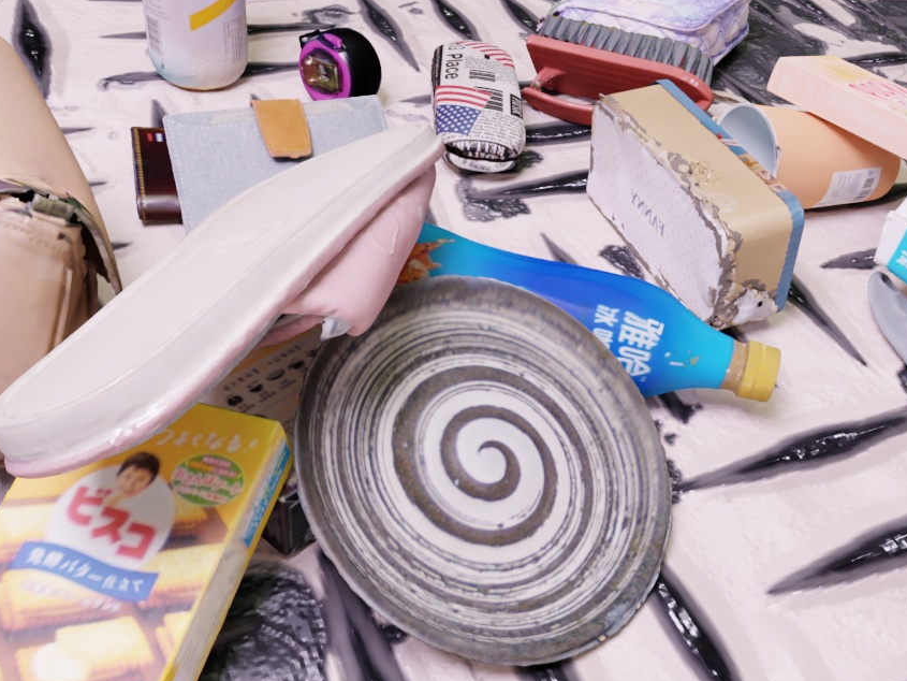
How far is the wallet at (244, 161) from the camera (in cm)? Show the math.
Edge pixels: (171, 170), (388, 125)
Physical span ≈ 13.1 cm
Span in the image = √((388 - 171)² + (170 - 125)²) = 222 px
Focal length ≈ 980 px
Distance from the camera = focal length · physical span / span in the image = 980 · 13.1 / 222 = 57.8 cm
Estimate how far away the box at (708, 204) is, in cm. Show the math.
Edge pixels: (593, 111), (786, 297)
Physical span ≈ 16.8 cm
Span in the image = √((786 - 593)² + (297 - 111)²) = 268 px
Distance from the camera = focal length · physical span / span in the image = 980 · 16.8 / 268 = 61.4 cm
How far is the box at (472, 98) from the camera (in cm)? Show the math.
Edge pixels: (478, 41), (478, 172)
Physical span ≈ 9.6 cm
Span in the image = 172 - 41 = 131 px
Distance from the camera = focal length · physical span / span in the image = 980 · 9.6 / 131 = 71.8 cm
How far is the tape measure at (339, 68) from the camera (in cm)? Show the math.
Edge pixels: (298, 64), (380, 64)
Physical span ≈ 5.8 cm
Span in the image = 380 - 298 = 82 px
Distance from the camera = focal length · physical span / span in the image = 980 · 5.8 / 82 = 69.3 cm
